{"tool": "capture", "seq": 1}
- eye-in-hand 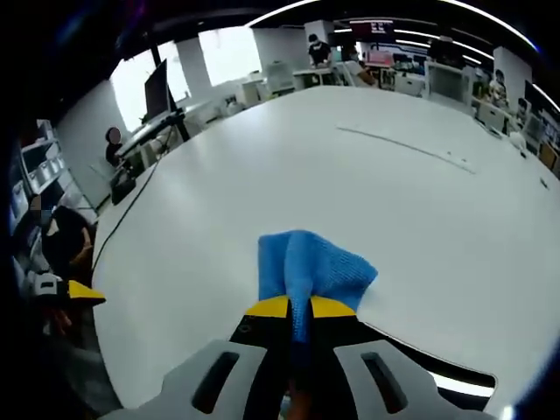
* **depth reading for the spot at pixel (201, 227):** 8.4 in
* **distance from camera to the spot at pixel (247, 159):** 12.4 in
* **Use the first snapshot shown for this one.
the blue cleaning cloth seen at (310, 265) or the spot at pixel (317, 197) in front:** the blue cleaning cloth seen at (310, 265)
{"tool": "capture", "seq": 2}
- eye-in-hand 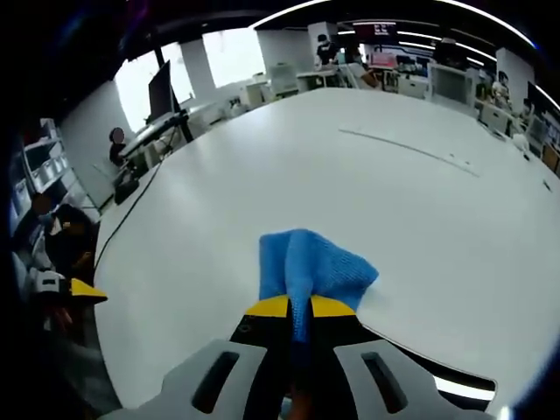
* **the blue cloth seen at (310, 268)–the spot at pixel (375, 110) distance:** 20.4 in
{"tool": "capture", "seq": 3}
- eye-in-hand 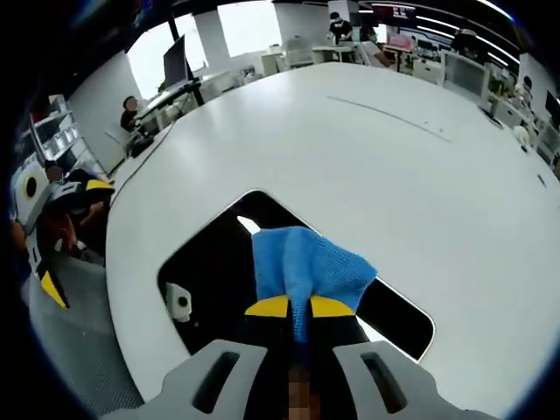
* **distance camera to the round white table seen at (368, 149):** 9.0 in
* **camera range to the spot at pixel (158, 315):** 5.2 in
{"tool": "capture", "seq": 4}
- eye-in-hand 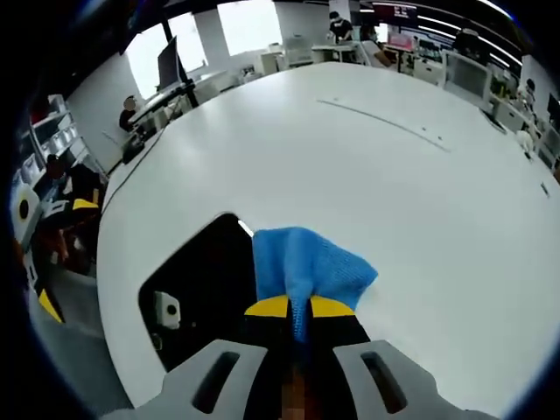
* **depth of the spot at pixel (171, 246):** 7.2 in
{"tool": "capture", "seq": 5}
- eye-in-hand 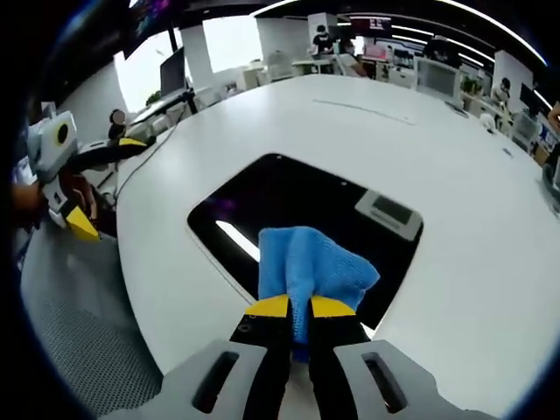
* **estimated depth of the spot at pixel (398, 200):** 7.2 in
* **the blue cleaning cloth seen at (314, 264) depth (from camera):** 4.8 in
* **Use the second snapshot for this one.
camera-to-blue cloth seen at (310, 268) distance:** 4.6 in
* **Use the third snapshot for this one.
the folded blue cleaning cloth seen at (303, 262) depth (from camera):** 4.6 in
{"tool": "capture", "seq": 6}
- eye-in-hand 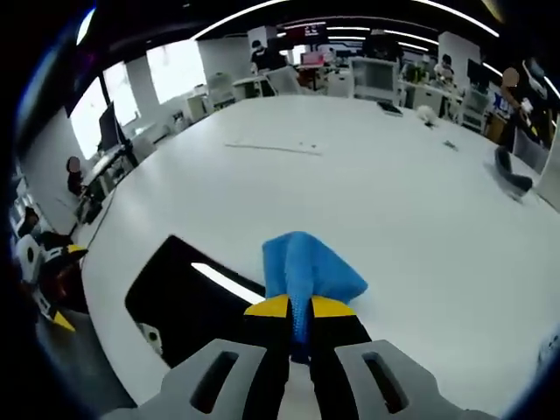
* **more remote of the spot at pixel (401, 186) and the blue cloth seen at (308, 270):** the spot at pixel (401, 186)
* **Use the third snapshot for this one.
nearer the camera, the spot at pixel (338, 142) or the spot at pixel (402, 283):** the spot at pixel (402, 283)
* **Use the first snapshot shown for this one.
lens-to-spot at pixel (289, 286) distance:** 4.2 in
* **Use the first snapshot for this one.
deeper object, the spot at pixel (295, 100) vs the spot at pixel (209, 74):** the spot at pixel (209, 74)
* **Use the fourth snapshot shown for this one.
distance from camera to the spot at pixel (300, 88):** 17.5 in
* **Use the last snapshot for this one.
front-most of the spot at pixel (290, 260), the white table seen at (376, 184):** the spot at pixel (290, 260)
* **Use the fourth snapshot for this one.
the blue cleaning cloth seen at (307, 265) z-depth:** 4.6 in
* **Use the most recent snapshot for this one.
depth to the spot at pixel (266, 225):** 10.4 in
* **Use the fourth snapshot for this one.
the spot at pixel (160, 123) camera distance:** 58.3 in
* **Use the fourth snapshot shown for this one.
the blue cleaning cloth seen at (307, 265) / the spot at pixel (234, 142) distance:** 10.3 in
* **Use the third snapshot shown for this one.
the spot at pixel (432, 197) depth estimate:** 6.5 in
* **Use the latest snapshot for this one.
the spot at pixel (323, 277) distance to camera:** 4.6 in
